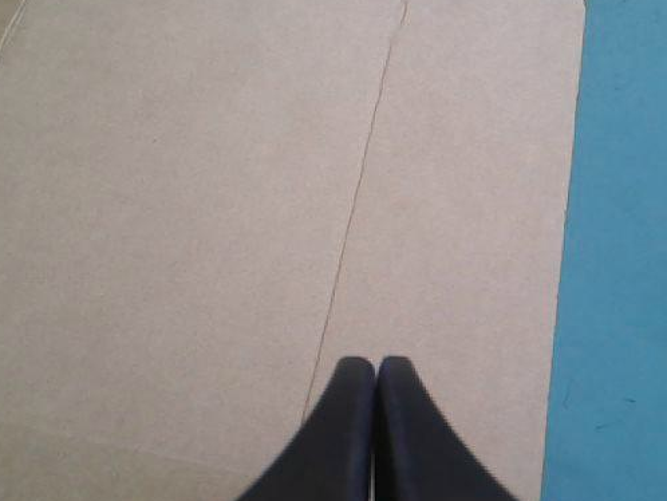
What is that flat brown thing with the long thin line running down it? It looks like a piece of cardboard, perhaps part of a box.
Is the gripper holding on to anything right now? No, its dark fingers look closed together with nothing visible between them.
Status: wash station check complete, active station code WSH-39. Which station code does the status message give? WSH-39
How far back from the lens is the point at x=482, y=235? Reply in plain English. That's 11.9 inches.
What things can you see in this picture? A brown cardboard sheet or panel with a crease, a blue surface beside it, and the dark gripper tips.
